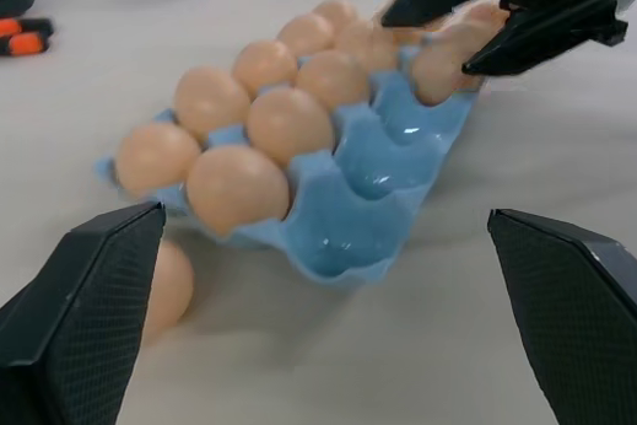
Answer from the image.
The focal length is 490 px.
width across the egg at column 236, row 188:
0.041 metres
